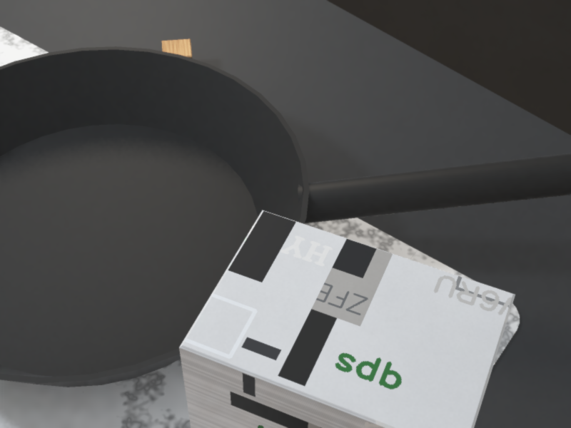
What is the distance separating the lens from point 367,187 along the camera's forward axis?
450mm

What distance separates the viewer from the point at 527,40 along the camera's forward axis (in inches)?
29.21

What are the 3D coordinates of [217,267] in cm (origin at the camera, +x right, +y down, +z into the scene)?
(-3.8, 2.9, 47.1)

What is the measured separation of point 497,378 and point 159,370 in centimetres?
17.2

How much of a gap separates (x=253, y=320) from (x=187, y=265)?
214mm

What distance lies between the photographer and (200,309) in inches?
17.81

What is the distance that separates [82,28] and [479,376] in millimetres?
462

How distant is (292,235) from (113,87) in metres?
0.290

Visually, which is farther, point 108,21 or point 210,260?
point 108,21

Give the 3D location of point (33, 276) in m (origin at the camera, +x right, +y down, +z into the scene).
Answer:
(-0.137, 0.034, 0.465)

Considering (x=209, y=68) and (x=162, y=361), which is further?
(x=209, y=68)

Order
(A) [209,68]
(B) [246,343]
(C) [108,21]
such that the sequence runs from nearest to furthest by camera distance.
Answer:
(B) [246,343] → (A) [209,68] → (C) [108,21]

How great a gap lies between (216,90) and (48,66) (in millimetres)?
106

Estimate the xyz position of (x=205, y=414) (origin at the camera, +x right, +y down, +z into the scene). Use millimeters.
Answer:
(-27, 67, 283)

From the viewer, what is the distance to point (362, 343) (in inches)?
10.16

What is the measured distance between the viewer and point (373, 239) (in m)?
0.492

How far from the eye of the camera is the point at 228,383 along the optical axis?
10.25 inches

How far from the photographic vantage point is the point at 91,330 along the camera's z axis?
1.452 feet

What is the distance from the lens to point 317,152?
1.772 feet

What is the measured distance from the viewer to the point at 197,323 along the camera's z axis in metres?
0.262

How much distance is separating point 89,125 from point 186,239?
11.7cm

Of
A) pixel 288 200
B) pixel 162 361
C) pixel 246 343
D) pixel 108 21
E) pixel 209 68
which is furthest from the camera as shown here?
pixel 108 21

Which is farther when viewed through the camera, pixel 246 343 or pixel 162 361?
pixel 162 361
